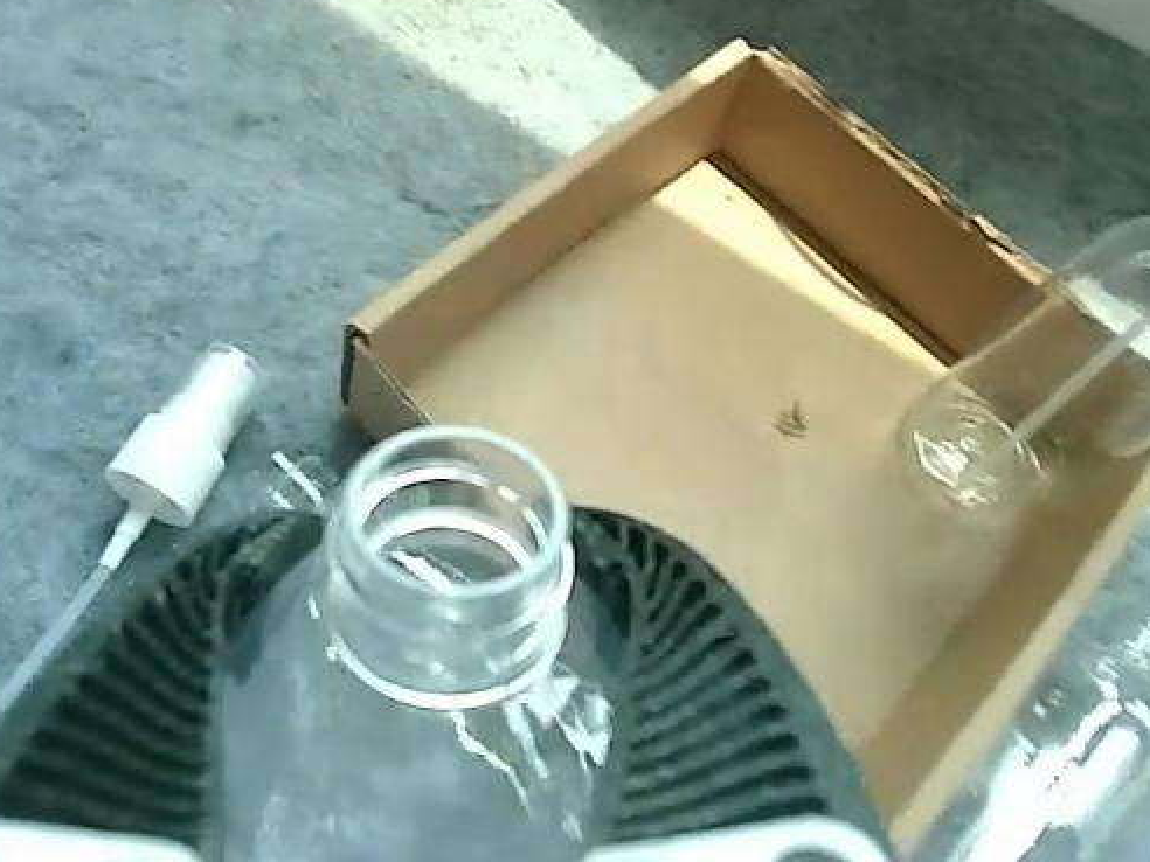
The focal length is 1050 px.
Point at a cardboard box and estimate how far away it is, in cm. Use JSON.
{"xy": [704, 314], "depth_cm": 30.2}
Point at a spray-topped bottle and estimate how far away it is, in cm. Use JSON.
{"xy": [1078, 762], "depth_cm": 25.6}
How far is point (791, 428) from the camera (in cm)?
28.8
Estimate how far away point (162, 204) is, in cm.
29.7
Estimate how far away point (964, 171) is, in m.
0.347
